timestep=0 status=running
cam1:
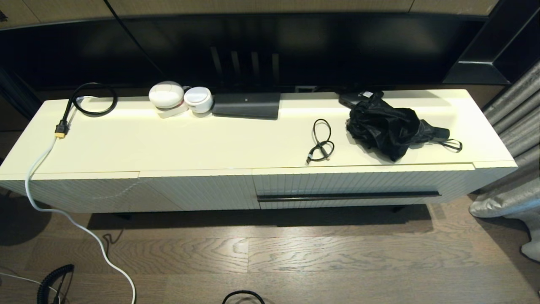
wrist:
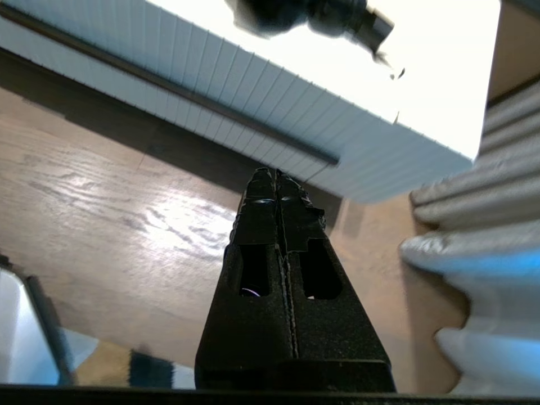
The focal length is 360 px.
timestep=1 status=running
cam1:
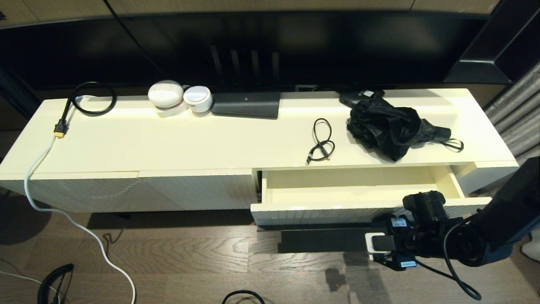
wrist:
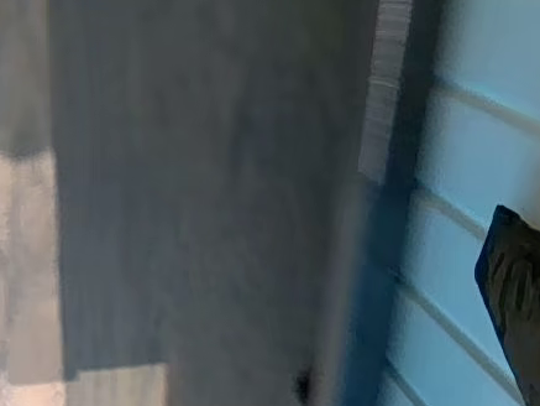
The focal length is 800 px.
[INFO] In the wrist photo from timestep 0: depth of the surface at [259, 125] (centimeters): 60.9
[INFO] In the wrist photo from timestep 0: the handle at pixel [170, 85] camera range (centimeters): 57.1
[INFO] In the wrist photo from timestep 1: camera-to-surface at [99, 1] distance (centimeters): 38.3
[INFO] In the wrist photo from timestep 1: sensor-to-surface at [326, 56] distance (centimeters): 43.2
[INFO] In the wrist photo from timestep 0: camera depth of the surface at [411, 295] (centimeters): 92.1
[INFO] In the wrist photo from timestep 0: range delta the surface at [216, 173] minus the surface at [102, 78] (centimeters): 20.8
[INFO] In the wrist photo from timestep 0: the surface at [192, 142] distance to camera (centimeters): 83.5
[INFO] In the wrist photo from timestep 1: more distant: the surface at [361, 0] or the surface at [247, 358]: surface at [247, 358]
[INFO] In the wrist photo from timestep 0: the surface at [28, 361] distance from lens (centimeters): 44.6
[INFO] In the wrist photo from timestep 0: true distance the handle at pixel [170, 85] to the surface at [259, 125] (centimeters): 16.0
